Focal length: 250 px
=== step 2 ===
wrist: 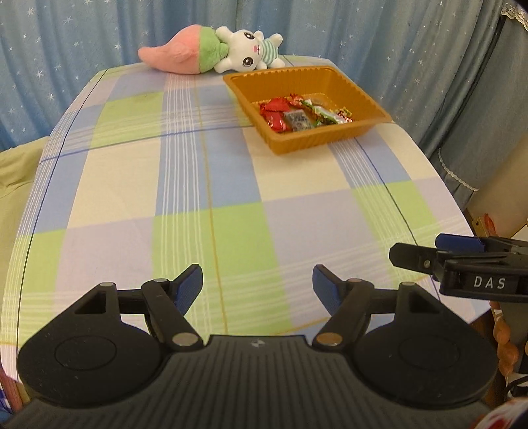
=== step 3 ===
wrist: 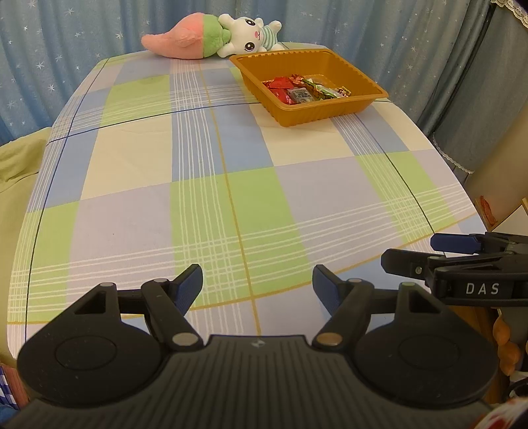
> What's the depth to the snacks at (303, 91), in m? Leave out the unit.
0.450
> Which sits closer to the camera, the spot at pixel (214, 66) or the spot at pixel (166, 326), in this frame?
spot at pixel (166, 326)
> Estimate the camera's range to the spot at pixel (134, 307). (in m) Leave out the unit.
0.087
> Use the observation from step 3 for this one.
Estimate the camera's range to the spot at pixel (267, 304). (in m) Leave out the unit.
0.247
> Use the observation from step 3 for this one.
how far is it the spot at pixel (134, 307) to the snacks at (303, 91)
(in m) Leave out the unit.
0.480
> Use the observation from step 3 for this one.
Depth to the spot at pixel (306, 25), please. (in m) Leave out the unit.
0.704
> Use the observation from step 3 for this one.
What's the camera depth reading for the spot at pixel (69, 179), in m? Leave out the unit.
0.314
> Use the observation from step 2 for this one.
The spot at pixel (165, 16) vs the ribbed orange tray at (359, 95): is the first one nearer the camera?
no
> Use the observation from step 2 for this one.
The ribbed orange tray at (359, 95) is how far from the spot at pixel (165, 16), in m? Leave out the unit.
0.667
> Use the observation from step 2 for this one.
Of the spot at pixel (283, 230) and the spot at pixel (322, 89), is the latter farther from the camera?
yes
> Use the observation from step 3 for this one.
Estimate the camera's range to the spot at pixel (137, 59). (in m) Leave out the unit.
0.573
